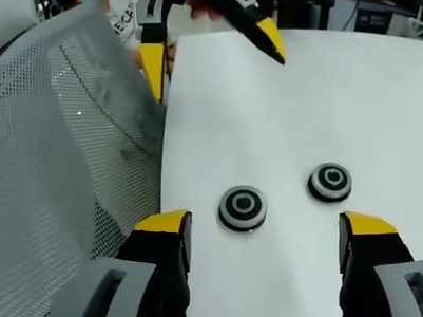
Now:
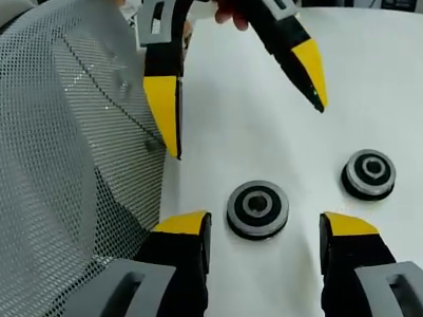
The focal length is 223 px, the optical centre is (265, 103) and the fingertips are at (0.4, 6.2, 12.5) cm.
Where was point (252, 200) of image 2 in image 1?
[239, 200]
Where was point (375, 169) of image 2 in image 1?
[334, 178]
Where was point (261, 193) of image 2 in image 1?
[246, 195]
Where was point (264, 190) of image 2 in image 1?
[248, 193]
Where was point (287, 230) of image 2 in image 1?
[266, 224]
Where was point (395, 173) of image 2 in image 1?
[351, 182]
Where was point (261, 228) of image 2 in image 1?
[246, 222]
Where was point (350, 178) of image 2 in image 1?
[315, 184]
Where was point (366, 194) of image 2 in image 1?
[328, 197]
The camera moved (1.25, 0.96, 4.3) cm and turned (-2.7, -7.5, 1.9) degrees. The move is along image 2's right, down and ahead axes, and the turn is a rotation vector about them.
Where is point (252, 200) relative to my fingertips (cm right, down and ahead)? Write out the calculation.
Match in image 1: (239, 200)
Lens distortion: small
Without the rotation = (239, 200) rotated by (2.7, 7.5, -1.9) degrees = (271, 188)
Disparity in x = 271 − 252 = 19 px
Pixels from centre = 271 − 265 = 6 px
Depth = (focal length × move right − pixels from centre × move ahead) ÷ disparity = (223 × 1.25 − 6 × 4.3) ÷ 19 = (278.75 − 25.8) ÷ 19 = 252.95 ÷ 19 = 13.3 cm
Right of the camera ≈ -0.8 cm
Down from the camera ≈ 6.1 cm
Offset = (right, down, depth) − fingertips = (-0.8, 6.1, 13.3) − (0.4, 6.2, 12.5) = (-1.2, -0.1, 0.8) cm
Between the fingers? maybe
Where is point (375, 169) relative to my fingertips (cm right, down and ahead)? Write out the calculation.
Match in image 1: (334, 178)
Lens distortion: too large to triangulate
Estimated depth ≈ 15.2 cm
Right of the camera ≈ 8.5 cm
Down from the camera ≈ 5.1 cm
Offset = (right, down, depth) − fingertips = (8.5, 5.1, 15.2) − (0.4, 6.2, 12.5) = (8.1, -1.1, 2.7) cm
Between the fingers? no
